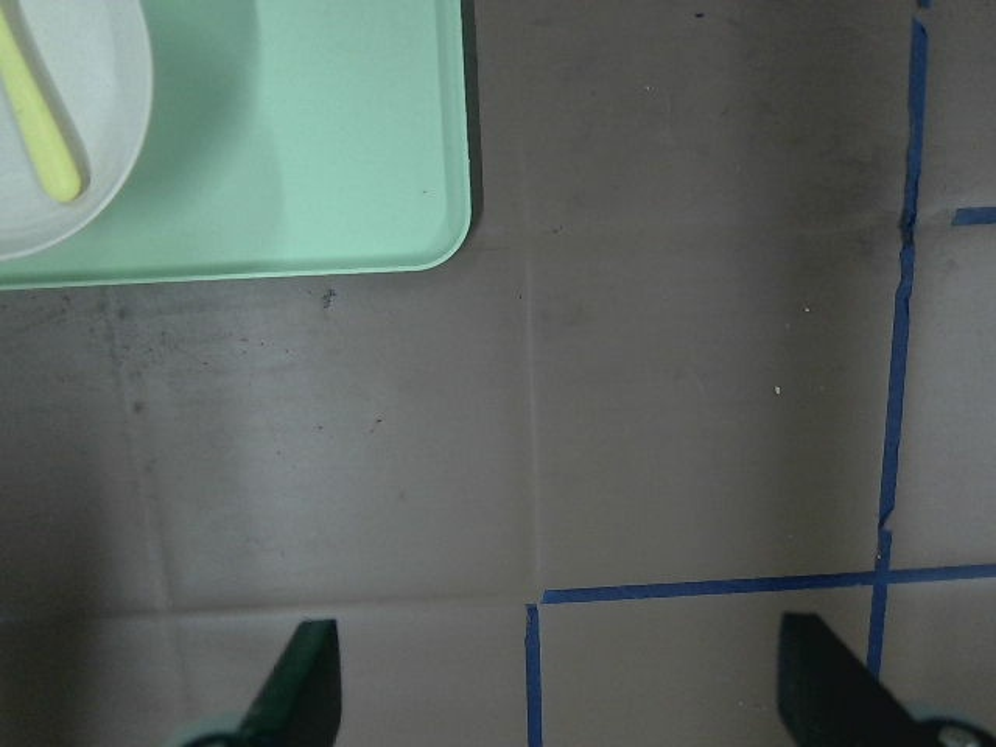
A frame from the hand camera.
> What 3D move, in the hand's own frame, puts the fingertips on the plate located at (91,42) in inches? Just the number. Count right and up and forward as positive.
-9.5, 8.5, 10.1
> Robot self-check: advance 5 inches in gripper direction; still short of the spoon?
yes
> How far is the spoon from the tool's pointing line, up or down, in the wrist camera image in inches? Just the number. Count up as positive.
5.8
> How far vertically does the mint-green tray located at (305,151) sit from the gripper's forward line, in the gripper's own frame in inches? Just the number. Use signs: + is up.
6.3
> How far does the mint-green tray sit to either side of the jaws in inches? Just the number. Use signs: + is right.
-5.0
